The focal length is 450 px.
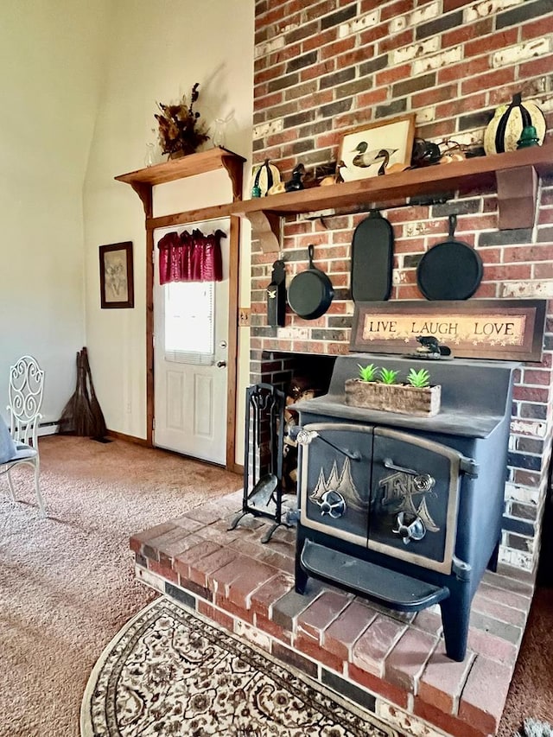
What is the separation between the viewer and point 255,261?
260cm

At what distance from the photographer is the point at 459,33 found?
6.16 feet

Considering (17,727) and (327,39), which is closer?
(17,727)

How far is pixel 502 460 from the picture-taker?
1710mm

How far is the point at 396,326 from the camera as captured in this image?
80.4 inches

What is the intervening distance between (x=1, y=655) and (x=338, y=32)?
3073 millimetres

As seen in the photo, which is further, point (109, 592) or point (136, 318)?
point (136, 318)

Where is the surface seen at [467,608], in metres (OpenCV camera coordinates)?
(0.58, 0.73, 1.36)

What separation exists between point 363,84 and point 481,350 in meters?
1.41

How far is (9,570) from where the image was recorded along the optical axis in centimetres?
216

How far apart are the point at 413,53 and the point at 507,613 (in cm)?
233

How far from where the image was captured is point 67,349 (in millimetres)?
4676

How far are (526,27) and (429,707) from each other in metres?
2.41

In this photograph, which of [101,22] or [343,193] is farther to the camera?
[101,22]

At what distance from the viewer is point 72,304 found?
4676mm

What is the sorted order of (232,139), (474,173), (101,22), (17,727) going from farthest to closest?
(101,22) > (232,139) > (474,173) > (17,727)

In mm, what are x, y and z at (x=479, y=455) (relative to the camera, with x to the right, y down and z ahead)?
(619, 266, 1356)

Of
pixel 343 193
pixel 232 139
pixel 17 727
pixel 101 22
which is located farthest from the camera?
pixel 101 22

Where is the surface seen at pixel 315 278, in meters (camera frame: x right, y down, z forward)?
(0.21, -0.47, 2.33)

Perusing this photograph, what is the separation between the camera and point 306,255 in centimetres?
241

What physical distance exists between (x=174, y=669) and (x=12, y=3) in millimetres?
4701

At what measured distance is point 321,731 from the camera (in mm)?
1347

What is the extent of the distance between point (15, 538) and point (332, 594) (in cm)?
184
